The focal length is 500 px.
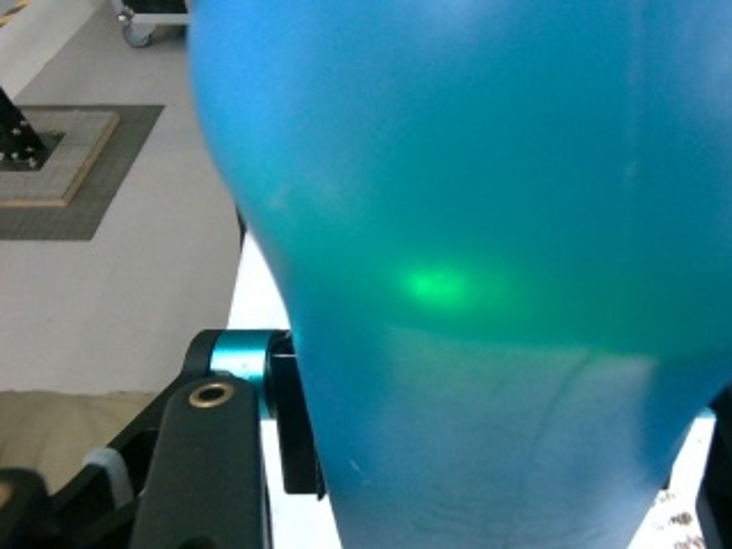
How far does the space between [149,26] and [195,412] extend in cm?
217.2

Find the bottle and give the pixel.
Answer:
(540, 229)

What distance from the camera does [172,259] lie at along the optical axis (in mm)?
1268

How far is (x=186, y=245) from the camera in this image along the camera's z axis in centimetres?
129.6

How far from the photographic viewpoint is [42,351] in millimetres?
1126

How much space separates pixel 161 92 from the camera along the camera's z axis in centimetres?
177.7

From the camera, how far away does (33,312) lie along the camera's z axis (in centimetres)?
119.4

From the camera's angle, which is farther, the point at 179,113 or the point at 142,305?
the point at 179,113

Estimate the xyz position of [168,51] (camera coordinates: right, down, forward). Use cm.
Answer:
(-75.7, -86.0, 197.2)

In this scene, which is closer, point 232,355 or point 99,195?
point 232,355

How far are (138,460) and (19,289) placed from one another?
55.42 inches

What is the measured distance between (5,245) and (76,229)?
170mm

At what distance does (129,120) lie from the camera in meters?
1.678

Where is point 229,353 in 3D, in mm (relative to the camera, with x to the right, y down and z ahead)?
(-23, 14, 88)

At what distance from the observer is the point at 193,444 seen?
62 millimetres

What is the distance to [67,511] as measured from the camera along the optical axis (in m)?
0.064

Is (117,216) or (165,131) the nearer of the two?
(117,216)

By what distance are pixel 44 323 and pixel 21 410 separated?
2.859 feet
